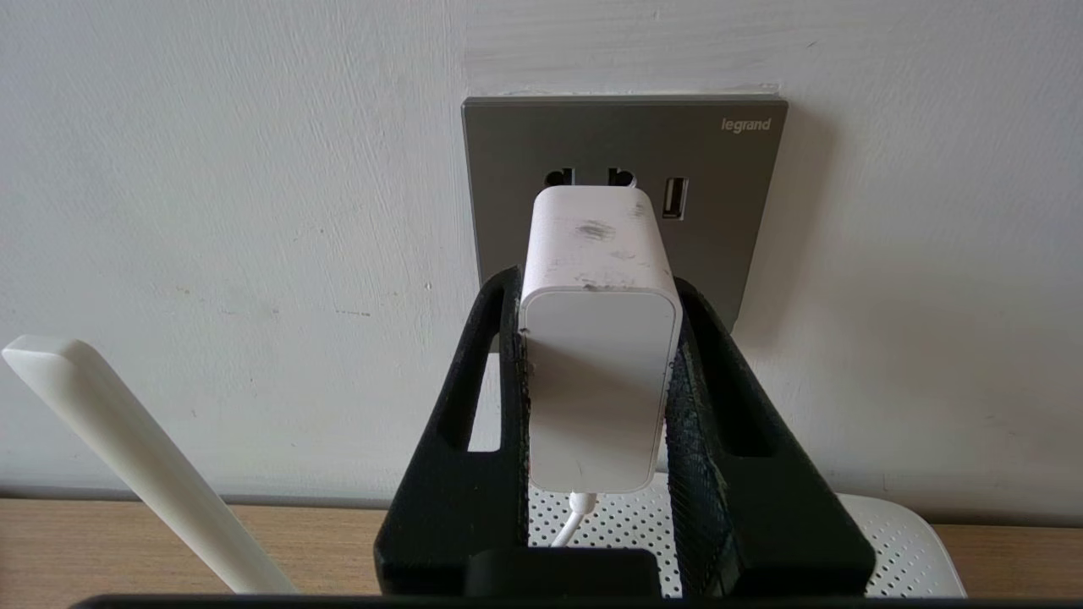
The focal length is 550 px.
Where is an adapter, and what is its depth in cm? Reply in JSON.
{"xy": [597, 339], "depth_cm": 10.3}
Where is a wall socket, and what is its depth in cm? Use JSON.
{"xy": [728, 194], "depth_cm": 15.2}
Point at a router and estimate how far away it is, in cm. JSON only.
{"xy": [897, 542], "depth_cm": 20.6}
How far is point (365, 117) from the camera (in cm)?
15.2
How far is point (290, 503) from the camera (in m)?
0.267
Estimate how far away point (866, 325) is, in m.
0.187
